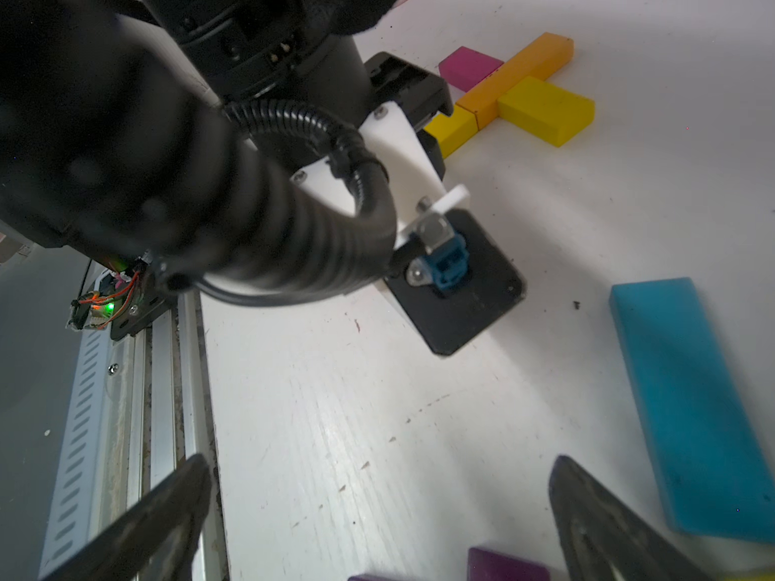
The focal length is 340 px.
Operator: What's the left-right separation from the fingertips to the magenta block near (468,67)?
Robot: 82 millimeters right.
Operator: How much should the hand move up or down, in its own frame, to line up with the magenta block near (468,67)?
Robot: 111 millimeters up.
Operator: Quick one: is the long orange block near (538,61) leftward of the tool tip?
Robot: No.
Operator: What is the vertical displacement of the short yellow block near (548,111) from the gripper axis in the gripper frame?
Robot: 81 millimeters up.
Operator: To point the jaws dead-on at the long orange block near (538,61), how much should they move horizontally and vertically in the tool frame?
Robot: 126 millimeters right, 112 millimeters up.
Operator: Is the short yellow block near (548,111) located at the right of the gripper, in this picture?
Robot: Yes.
